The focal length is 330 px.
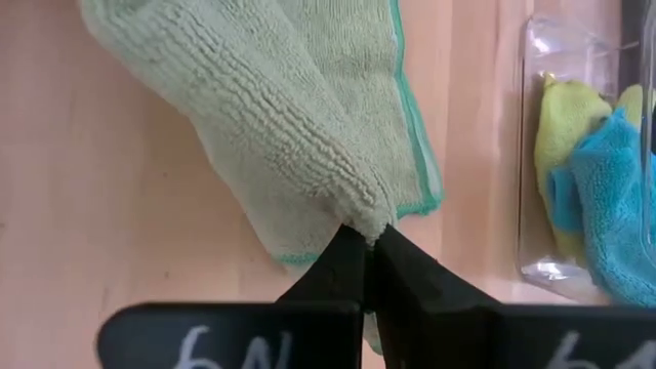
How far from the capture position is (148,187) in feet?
0.491

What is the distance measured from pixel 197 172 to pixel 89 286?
6.5 cm

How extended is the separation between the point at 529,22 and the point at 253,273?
299 mm

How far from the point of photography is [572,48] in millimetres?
310

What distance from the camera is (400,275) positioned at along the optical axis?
0.230ft

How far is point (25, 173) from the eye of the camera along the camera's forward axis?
130mm

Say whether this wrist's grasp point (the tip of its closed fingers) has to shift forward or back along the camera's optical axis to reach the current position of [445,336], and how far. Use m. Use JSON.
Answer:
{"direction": "back", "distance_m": 0.058}

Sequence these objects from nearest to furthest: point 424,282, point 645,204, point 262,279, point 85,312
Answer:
point 424,282 → point 85,312 → point 262,279 → point 645,204

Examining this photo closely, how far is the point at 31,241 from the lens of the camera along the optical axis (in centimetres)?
13.1

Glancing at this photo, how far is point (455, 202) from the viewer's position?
24.0 centimetres

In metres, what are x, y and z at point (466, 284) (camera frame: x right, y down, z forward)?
(0.028, 0.020, 0.066)

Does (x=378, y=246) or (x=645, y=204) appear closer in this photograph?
(x=378, y=246)

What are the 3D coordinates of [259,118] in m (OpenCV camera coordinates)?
(-0.020, -0.020, 0.100)

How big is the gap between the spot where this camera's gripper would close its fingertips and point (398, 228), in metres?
0.112

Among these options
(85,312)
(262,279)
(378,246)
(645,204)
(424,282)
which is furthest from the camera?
(645,204)

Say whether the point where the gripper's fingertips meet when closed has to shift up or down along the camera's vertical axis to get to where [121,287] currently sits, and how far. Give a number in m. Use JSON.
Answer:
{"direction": "down", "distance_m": 0.027}

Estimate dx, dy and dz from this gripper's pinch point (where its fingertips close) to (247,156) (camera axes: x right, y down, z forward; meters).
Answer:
(-0.037, -0.028, 0.003)

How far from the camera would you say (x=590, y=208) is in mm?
229

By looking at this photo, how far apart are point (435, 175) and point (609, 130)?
0.144m

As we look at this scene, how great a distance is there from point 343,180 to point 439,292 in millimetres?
45

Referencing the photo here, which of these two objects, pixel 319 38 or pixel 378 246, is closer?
pixel 378 246

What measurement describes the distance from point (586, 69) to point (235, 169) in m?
0.365

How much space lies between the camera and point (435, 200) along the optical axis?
0.225m

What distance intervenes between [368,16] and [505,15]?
0.146 metres

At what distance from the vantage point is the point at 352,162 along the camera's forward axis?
9.9 centimetres

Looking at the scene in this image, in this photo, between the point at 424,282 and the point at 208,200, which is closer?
the point at 424,282

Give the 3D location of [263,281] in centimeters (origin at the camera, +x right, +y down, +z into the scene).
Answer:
(-3.3, 5.1, 17.5)
